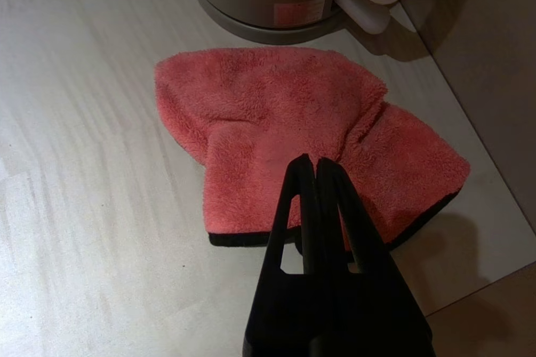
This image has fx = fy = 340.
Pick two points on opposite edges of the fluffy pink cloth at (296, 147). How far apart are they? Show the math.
Real span ≈ 17.8 cm
Endpoints: (180, 145), (454, 150)
Span in pixels = sqrt((454 - 180)^2 + (150 - 145)^2) = 274 px
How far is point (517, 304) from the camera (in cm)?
22.6
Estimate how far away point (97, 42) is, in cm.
26.0
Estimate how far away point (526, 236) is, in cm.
23.5
